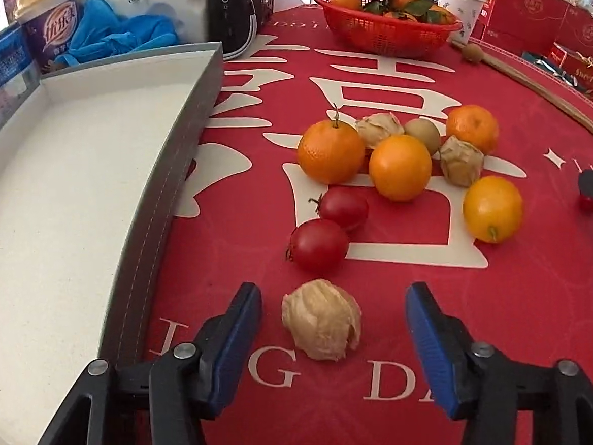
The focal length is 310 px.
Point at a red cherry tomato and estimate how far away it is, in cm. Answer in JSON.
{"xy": [319, 243], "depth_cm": 12.8}
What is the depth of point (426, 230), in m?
0.16
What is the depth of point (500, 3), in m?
0.99
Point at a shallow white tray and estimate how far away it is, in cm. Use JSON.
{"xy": [70, 209], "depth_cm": 13.9}
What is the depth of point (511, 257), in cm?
15.1
